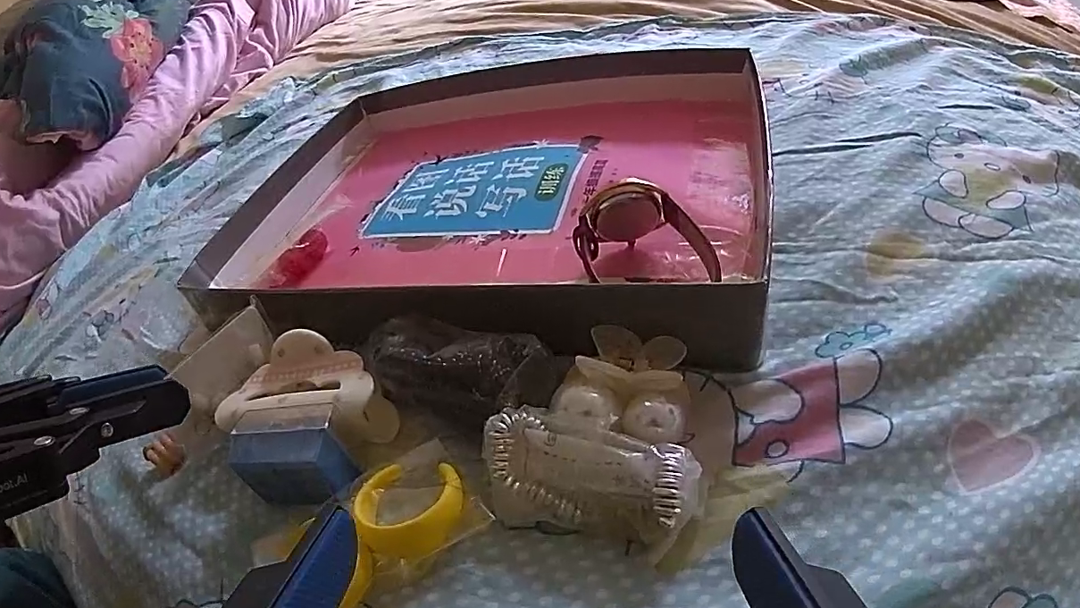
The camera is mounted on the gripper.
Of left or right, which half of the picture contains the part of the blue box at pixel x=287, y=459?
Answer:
Left
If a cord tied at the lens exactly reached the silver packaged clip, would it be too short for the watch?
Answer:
Yes
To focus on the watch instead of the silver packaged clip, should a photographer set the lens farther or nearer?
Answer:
Farther
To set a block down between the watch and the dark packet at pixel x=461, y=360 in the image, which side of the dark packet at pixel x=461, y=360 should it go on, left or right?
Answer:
Right
